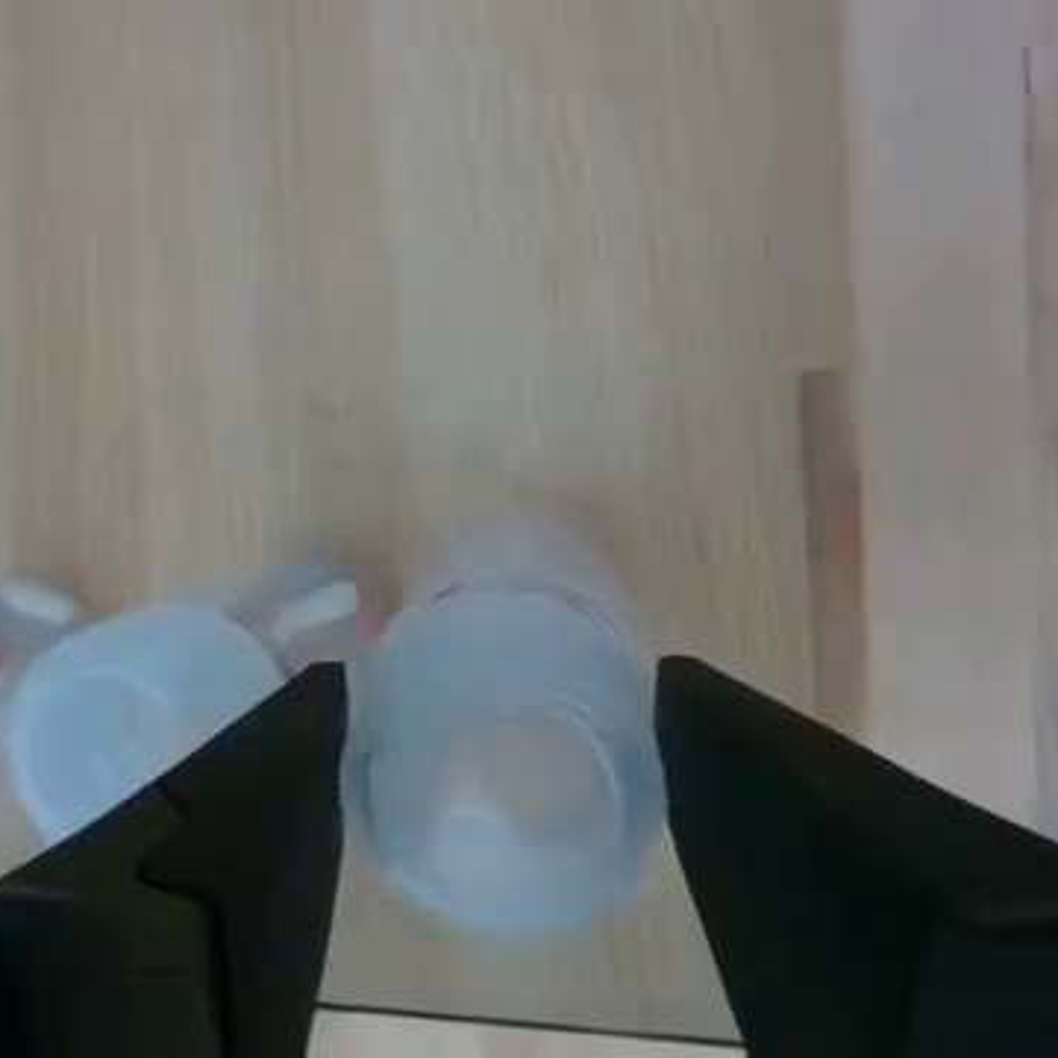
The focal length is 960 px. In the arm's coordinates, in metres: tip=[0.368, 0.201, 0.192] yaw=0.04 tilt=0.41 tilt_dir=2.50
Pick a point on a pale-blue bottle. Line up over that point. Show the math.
Pale-blue bottle: pixel (498, 771)
Spot straight below the gripper: (500, 704)
Gap right in the picture ≈ 0.003 m
Gap up in the picture ≈ -0.003 m
Picture right, in the arm's axes = (cos(yaw), sin(yaw)) = (cos(0.04), sin(0.04)) = (0.999, 0.040)
Picture up, in the arm's axes = (-sin(yaw), cos(yaw)) = (-0.040, 0.999)
Move = gap right × picture right + gap up × picture up = 0.003 × (0.999, 0.040) + (-0.003) × (-0.040, 0.999) = (0.003, -0.003) m
Target = tip + move = (0.368, 0.201) + (0.003, -0.003) = (0.371, 0.198) m
Distance to move = √(0.003² + (-0.003)²) = 0.004 m
Lined up to begin with (within 0.02 m)? 0.004 < 0.02, so yes
